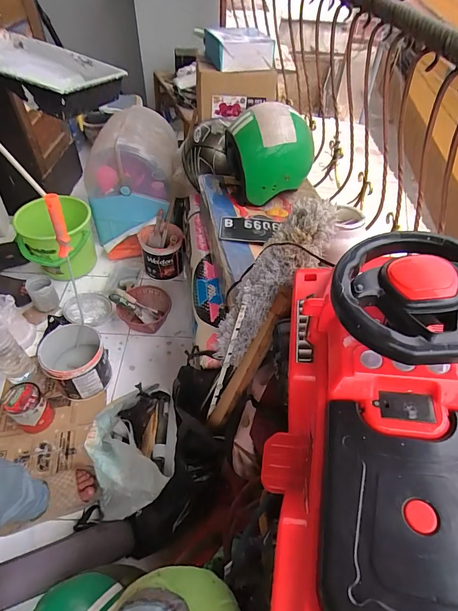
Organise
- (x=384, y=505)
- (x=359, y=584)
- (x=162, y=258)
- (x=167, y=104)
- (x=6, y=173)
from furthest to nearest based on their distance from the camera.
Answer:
(x=167, y=104) > (x=6, y=173) > (x=162, y=258) > (x=384, y=505) > (x=359, y=584)

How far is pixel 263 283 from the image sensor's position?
71.2cm

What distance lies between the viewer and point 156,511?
822mm

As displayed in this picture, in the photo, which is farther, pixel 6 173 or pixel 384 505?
pixel 6 173

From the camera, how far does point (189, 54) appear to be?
2118 mm

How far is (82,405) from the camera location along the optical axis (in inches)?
44.66

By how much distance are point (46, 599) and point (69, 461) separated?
37.3cm

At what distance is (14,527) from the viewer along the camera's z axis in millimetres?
896

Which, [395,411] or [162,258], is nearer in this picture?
[395,411]

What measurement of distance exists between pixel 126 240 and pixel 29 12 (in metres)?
1.221

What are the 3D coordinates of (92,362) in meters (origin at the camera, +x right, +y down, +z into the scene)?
(-0.404, 0.168, 1.020)

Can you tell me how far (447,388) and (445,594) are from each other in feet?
0.664

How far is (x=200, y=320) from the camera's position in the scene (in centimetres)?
97.2

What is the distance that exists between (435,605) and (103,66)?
1329mm

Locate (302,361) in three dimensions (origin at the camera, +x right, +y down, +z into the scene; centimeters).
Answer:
(11.1, 8.5, 52.4)

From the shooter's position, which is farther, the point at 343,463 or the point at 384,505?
the point at 343,463

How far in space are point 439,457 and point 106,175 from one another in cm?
153.0

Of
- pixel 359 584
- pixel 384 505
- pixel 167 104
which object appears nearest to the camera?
pixel 359 584

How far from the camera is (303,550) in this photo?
1.272ft

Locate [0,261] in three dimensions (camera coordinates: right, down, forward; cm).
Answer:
(-102.3, -19.6, 154.8)

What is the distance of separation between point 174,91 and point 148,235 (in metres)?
1.080

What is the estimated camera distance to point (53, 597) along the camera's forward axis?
673 millimetres

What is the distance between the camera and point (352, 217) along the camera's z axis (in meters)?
0.800
